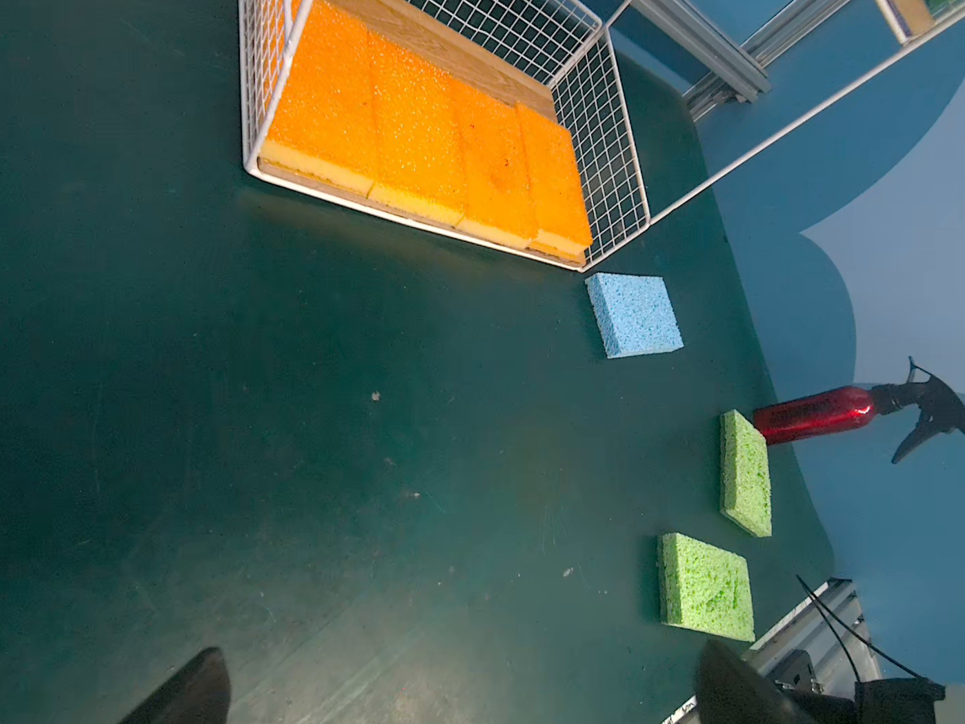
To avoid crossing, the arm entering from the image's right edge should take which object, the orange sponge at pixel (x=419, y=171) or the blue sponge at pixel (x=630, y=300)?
the blue sponge
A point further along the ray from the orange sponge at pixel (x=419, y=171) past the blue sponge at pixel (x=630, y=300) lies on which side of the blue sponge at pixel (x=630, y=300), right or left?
right
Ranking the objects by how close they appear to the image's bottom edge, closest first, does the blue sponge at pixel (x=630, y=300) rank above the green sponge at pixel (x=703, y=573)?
no
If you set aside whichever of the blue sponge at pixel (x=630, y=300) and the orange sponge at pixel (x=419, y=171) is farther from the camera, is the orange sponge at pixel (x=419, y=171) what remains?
yes
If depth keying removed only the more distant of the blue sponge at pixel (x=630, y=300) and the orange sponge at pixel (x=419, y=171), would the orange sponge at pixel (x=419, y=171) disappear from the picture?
no
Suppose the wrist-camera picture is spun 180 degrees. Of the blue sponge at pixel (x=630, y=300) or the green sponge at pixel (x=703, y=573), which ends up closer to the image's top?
the green sponge
